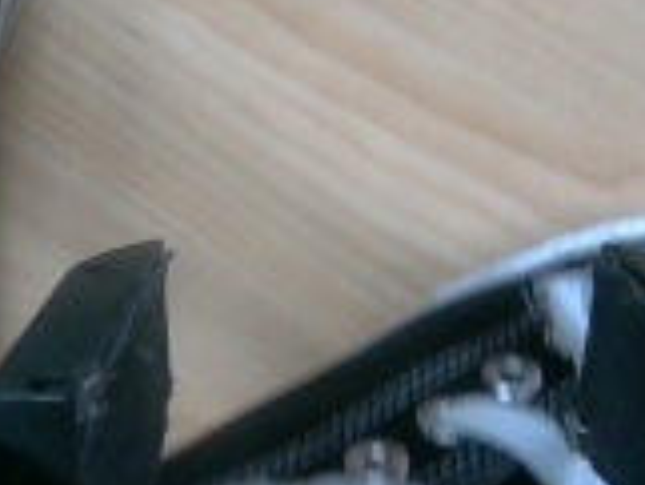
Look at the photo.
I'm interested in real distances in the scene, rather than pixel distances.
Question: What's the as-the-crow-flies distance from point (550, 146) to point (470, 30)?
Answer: 0.041 m.

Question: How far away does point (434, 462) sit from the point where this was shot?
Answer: 0.139 m.

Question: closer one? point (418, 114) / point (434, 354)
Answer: Point (434, 354).

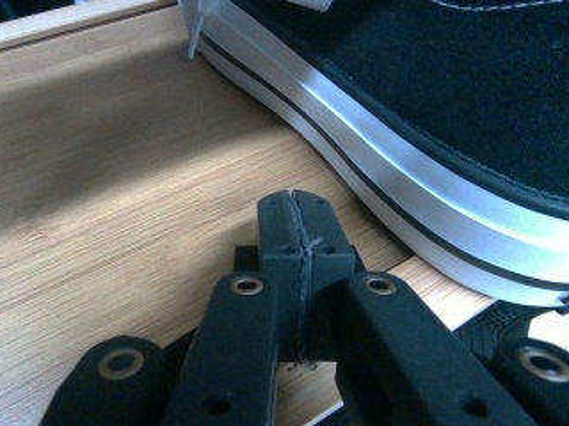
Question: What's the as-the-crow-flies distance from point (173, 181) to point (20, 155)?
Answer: 0.061 m.

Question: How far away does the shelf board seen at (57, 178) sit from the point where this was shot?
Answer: 0.129 m.

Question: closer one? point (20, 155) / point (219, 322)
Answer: Point (219, 322).

